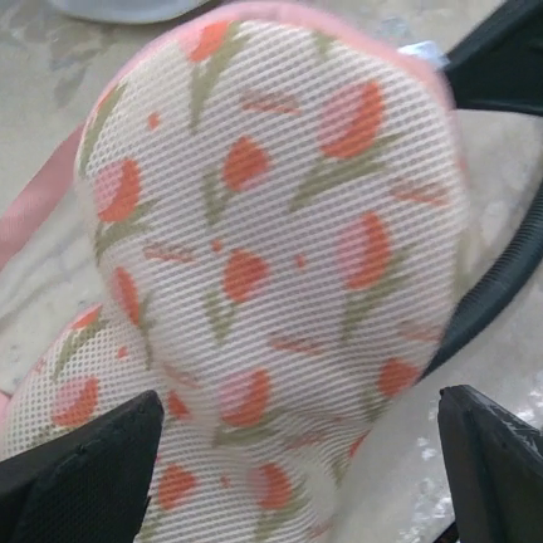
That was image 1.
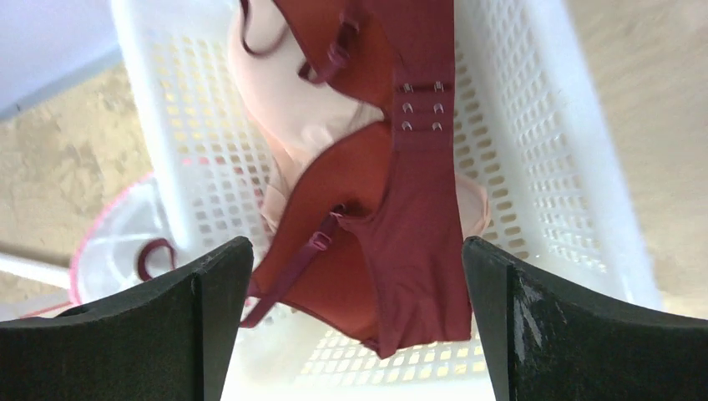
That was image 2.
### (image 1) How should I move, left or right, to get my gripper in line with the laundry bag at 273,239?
Left.

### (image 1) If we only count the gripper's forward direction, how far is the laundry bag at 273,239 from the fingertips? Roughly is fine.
3 inches.

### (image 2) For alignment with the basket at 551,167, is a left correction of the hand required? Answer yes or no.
No.

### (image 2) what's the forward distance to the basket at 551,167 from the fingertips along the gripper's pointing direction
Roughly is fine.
2 inches.

